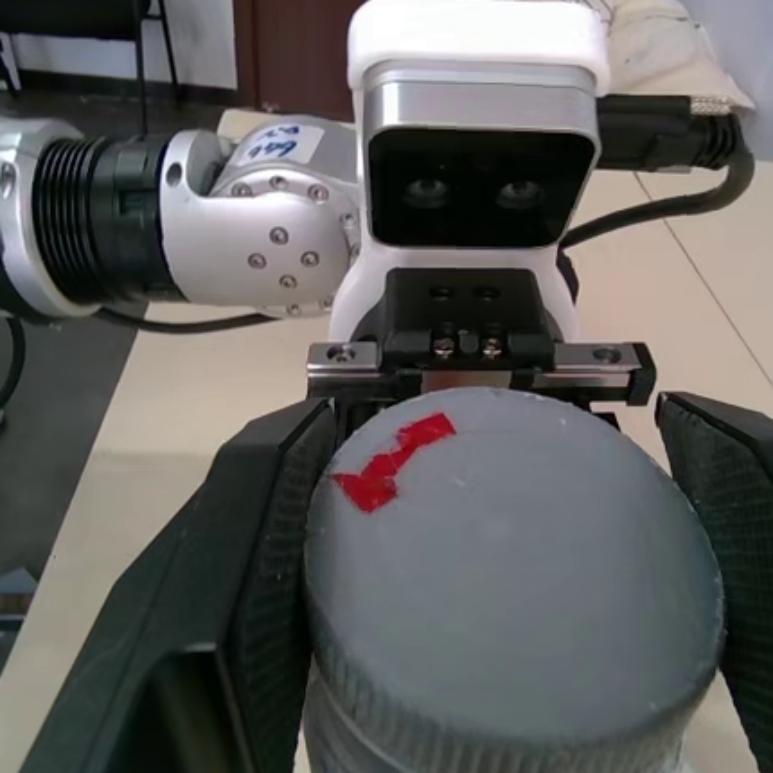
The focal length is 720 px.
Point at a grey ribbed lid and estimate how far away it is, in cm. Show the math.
Position in the image: (518, 619)
Endpoints: (308, 586), (719, 586)
Apparent span = 719 - 308 = 411 px
Physical span ≈ 4.3 cm
Distance = focal length × physical span / apparent span = 720 × 4.3 / 411 = 7.5 cm
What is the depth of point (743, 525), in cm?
7.7
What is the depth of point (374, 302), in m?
0.175
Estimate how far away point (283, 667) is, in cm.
7.1
